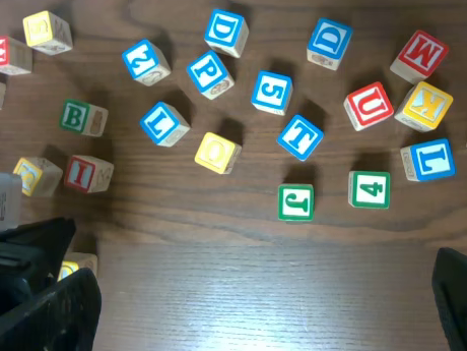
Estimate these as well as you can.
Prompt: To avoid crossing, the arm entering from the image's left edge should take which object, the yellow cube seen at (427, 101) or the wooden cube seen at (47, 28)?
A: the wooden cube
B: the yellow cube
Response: A

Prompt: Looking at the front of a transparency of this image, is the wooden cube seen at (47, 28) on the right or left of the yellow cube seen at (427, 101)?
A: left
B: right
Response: A

